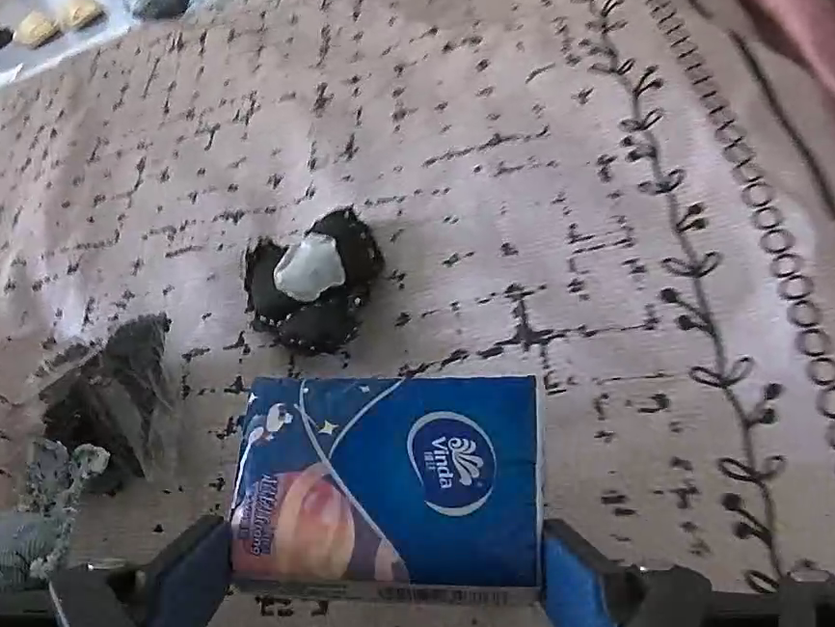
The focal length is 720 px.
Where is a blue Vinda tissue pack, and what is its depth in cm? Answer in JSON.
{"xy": [402, 489], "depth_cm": 13.7}
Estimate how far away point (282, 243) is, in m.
0.30
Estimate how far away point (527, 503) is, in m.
0.13
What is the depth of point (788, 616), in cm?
7.3
